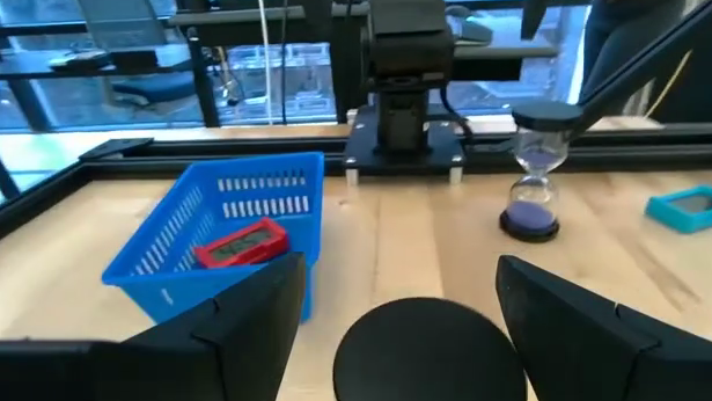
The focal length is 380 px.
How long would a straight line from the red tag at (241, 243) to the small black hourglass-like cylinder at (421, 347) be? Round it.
0.22 metres.
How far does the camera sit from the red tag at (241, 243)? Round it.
0.29 metres.
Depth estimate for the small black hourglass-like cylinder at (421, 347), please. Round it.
0.10 metres.
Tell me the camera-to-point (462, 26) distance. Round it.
0.79 metres.
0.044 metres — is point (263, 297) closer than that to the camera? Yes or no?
No.
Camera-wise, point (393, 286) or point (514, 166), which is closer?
Point (393, 286).
